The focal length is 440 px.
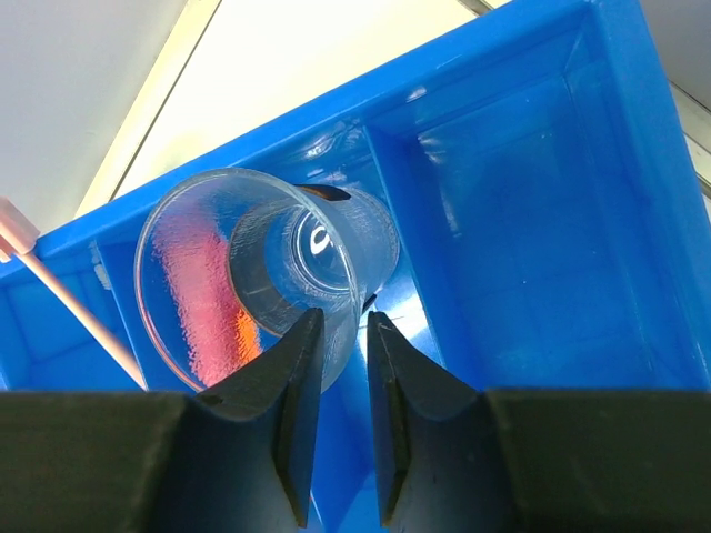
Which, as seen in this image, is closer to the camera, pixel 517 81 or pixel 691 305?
pixel 691 305

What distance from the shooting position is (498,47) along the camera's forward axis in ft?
0.456

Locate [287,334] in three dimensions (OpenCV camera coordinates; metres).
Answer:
(-0.017, 0.018, 0.115)

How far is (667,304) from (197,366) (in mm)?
168

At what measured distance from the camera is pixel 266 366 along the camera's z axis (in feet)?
0.303

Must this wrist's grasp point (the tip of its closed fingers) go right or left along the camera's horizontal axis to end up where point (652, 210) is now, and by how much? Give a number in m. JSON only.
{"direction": "right", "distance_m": 0.094}

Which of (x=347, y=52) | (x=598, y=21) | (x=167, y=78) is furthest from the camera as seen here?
(x=167, y=78)

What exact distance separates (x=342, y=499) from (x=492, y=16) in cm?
23.3

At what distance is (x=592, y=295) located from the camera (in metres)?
0.207

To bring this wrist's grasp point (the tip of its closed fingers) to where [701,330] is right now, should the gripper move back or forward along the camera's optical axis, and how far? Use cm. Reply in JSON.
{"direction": "back", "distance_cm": 2.1}

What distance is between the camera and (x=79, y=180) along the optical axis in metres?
0.327

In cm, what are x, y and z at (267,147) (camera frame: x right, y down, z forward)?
(-3.3, -4.5, 16.8)

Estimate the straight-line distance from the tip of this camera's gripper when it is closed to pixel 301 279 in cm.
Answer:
4.0

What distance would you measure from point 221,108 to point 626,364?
0.870ft

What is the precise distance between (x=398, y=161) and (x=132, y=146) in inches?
8.00

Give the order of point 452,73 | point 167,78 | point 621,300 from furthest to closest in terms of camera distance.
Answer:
point 167,78, point 621,300, point 452,73

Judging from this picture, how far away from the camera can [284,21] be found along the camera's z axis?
24.9 centimetres

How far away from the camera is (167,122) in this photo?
28.8 centimetres

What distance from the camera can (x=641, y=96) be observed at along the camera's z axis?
12.6 cm

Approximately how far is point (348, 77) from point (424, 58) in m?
0.103

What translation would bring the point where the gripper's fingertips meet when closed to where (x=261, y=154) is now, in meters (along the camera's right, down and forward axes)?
(-0.033, -0.062, 0.022)

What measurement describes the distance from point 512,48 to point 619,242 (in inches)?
4.07

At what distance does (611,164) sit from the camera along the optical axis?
0.542ft

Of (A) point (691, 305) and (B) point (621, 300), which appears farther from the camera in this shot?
(B) point (621, 300)

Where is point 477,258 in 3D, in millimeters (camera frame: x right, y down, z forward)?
(63, -3, 224)

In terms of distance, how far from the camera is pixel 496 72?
6.49 inches

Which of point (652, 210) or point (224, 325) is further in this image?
point (224, 325)
